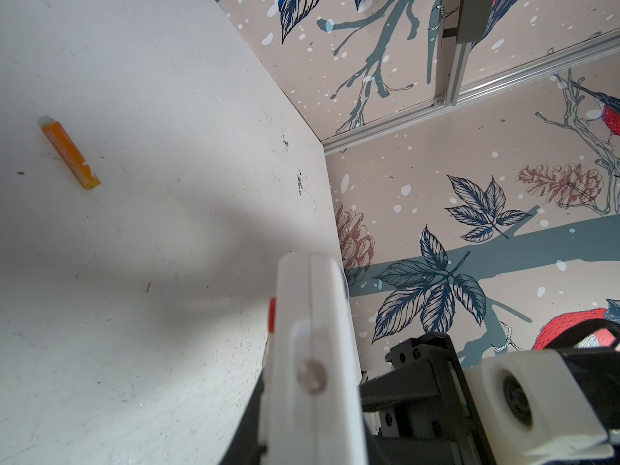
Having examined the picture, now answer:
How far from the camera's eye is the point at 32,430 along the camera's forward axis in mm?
135

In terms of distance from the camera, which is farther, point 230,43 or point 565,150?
point 565,150

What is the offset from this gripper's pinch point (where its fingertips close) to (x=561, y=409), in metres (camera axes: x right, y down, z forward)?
(0.100, 0.014, 0.009)

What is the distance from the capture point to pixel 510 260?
719 millimetres

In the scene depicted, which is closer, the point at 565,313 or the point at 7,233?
the point at 7,233

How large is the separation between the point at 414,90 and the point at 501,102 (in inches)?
9.99

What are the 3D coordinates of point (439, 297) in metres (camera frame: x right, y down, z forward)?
(0.372, 0.173, 0.777)

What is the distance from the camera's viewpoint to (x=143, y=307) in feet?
0.669

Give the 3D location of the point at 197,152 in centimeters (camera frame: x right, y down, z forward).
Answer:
(-13.2, -8.8, 29.9)

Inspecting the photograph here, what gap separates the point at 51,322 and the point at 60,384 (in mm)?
34

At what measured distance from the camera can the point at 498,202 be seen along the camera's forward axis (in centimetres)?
74.4

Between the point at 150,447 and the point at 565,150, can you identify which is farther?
the point at 565,150

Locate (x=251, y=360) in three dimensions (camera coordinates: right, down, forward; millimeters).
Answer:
(-72, 145, 318)

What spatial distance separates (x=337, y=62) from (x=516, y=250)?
651mm

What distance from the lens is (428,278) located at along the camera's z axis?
31.24 inches

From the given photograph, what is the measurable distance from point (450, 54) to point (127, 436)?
0.846m

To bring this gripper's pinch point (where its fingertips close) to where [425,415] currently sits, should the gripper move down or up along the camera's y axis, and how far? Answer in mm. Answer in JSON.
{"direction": "down", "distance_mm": 61}

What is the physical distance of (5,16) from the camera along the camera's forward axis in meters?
0.154

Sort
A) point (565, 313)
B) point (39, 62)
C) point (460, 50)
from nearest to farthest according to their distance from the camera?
point (39, 62) < point (460, 50) < point (565, 313)

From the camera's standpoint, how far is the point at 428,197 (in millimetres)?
818

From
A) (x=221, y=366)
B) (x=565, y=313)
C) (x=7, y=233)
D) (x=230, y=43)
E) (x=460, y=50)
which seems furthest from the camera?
(x=565, y=313)

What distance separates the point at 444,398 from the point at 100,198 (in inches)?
10.48

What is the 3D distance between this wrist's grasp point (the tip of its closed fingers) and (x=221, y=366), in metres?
0.212

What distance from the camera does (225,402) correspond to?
26.7cm

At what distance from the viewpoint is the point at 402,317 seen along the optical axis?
812mm

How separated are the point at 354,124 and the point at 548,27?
504 mm

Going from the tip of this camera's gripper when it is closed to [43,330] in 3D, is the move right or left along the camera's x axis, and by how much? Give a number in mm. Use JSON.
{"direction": "left", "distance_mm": 150}
